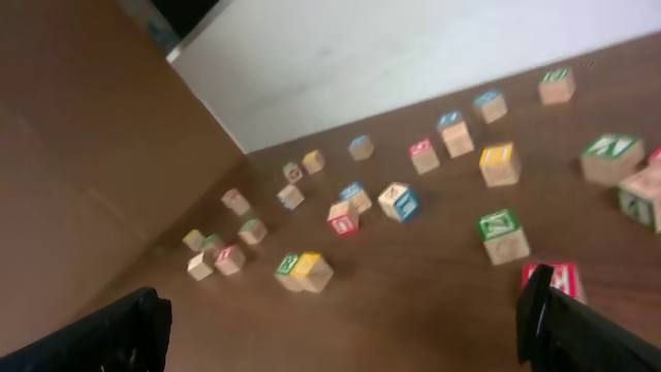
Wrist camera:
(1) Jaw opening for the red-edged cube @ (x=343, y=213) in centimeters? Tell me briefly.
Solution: 3.8 cm, roughly.
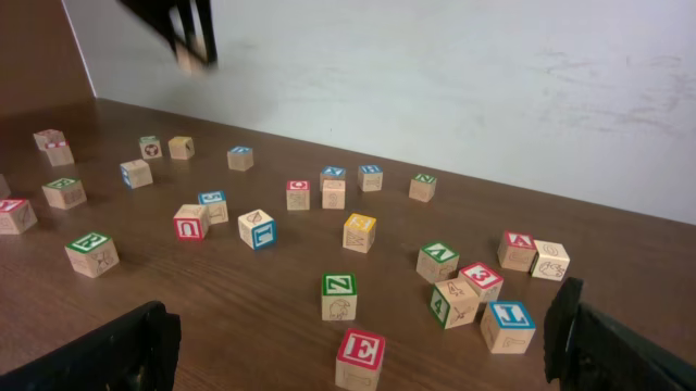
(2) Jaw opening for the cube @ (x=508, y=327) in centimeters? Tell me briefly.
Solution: 4.2 cm, roughly.
